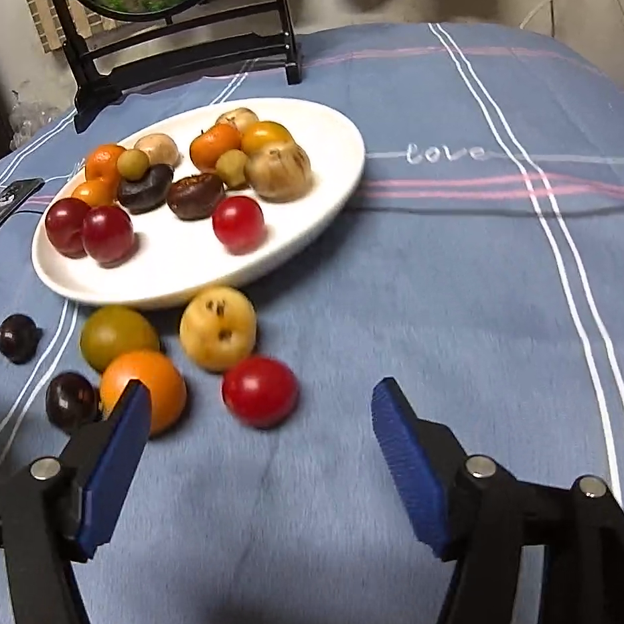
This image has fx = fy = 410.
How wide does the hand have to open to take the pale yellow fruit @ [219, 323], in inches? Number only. 1.4
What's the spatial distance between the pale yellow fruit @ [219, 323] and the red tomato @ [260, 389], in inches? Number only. 1.5
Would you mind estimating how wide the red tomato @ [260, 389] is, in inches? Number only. 1.1
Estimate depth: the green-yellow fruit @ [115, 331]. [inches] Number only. 7.5
